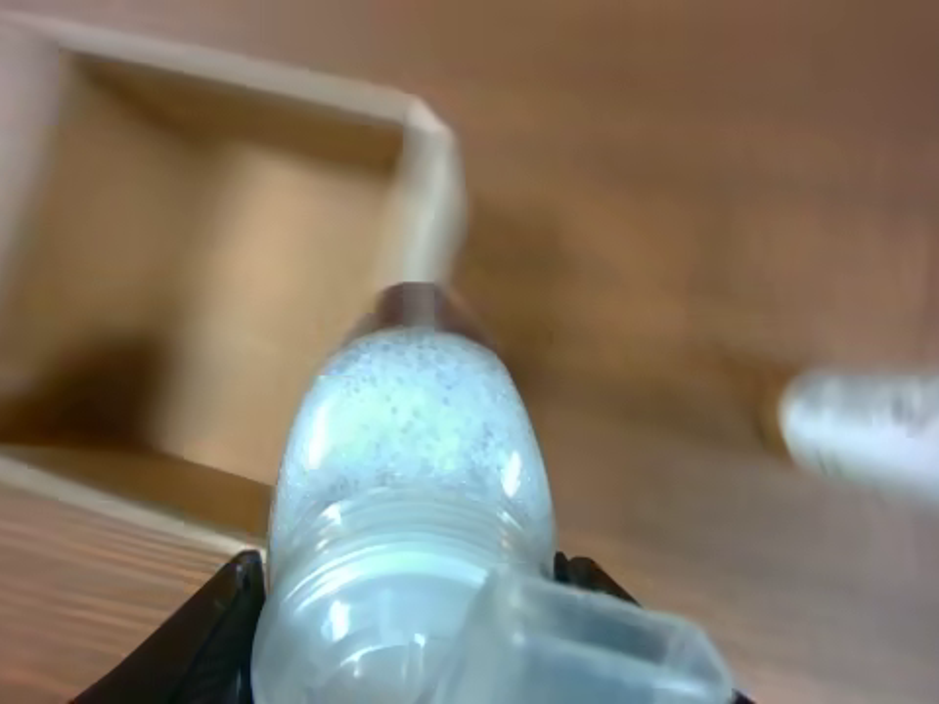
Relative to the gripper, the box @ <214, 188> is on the left.
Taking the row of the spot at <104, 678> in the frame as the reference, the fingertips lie above it.
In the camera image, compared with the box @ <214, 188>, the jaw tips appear lower.
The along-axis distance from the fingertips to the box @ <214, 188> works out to 31.3 cm.
